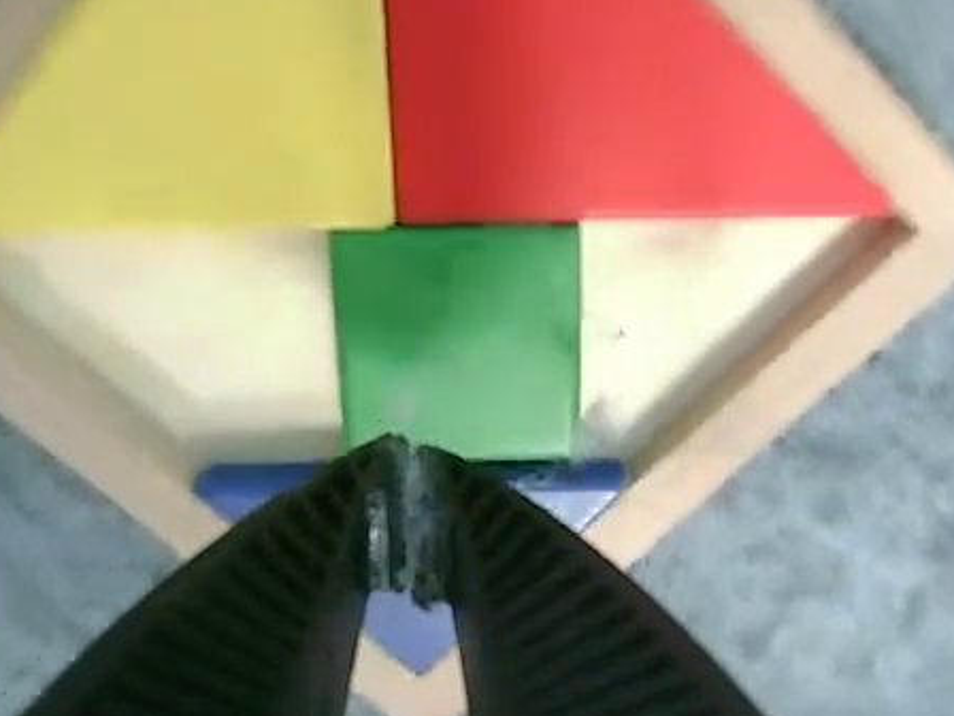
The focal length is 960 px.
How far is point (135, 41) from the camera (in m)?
0.13
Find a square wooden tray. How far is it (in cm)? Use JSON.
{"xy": [793, 316], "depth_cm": 14.1}
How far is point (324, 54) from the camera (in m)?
0.13
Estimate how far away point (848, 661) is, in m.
0.16
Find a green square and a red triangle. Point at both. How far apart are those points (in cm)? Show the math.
Green square: at (456, 318), depth ≈ 13.9 cm
Red triangle: at (573, 84), depth ≈ 12.6 cm
Gap across the image ≈ 3.5 cm
Depth gap = 13.9 − 12.6 = 1.3 cm
Total distance = √(gap across the image² + depth gap²) = √(3.5² + 1.3²) = 3.7 cm
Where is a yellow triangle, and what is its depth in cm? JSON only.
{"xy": [205, 92], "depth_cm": 12.8}
